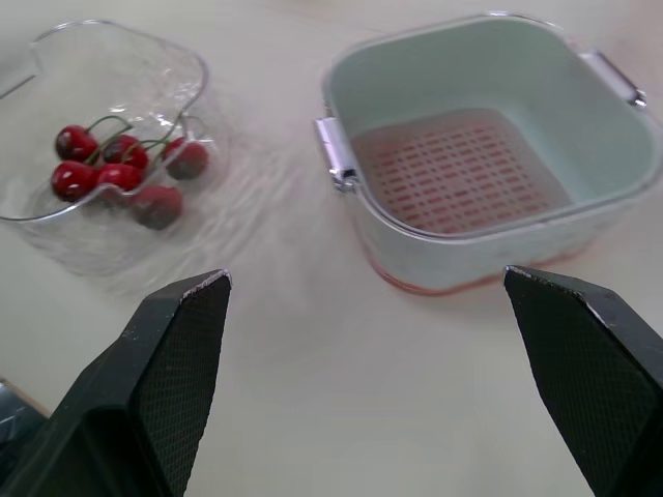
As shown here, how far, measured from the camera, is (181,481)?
0.218 feet

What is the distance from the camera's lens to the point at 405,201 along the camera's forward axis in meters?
0.262

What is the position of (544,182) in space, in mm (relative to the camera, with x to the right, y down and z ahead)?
(133, -42, 254)

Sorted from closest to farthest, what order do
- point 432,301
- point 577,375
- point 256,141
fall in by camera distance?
point 577,375 → point 432,301 → point 256,141

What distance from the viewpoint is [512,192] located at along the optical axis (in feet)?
0.843

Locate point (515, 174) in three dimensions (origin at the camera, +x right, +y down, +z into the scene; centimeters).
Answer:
(11.8, -4.9, 26.3)

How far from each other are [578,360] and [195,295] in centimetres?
7.1

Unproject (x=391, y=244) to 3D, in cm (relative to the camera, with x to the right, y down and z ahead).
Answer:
(2.8, -0.2, 19.5)

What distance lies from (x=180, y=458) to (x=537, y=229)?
15.5 centimetres

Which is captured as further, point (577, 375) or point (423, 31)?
point (423, 31)

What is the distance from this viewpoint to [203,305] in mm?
81

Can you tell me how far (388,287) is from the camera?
0.239 metres

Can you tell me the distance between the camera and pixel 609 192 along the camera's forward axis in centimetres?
20.9

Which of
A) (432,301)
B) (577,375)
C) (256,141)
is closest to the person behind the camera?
(577,375)

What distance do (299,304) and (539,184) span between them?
16.7 cm

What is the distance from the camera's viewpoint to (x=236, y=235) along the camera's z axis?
26.8cm

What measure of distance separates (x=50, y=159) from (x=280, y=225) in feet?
0.664

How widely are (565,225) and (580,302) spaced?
11.5cm

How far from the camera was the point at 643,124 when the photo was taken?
0.629ft

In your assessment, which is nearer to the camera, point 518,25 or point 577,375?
point 577,375

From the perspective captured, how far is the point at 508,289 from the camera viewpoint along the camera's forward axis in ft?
0.336

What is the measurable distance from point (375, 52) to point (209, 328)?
0.210 meters
